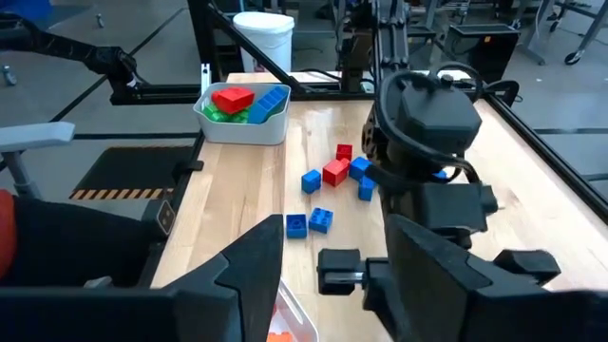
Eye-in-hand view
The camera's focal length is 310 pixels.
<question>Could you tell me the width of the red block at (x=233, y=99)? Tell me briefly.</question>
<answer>About 8.6 cm, judging by the image.</answer>
